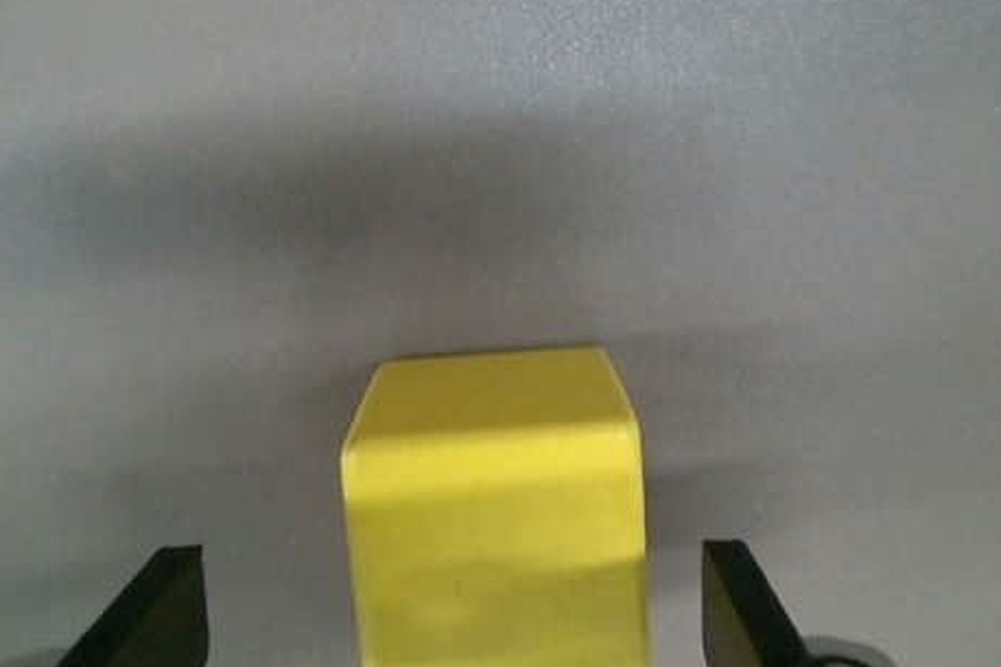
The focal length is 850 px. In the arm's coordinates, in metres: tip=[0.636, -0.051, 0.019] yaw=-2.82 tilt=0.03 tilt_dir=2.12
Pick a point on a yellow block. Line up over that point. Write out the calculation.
Yellow block: pixel (488, 464)
Where the gripper would land: (454, 558)
Offset right in the picture ≈ 0.007 m
Offset up in the picture ≈ 0.028 m
Picture right, in the arm's axes = (cos(yaw), sin(yaw)) = (cos(-2.82), sin(-2.82)) = (-0.949, -0.316)
Picture up, in the arm's axes = (-sin(yaw), cos(yaw)) = (0.316, -0.949)
Move = offset right × picture right + offset up × picture up = 0.007 × (-0.949, -0.316) + 0.028 × (0.316, -0.949) = (0.002, -0.029) m
Goal = tip + move = (0.636, -0.051) + (0.002, -0.029) = (0.638, -0.080) m
Length of the move = √(0.002² + (-0.029)²) = 0.029 m
Lined up already (within 0.02 m)? 0.029 ≥ 0.02, so no
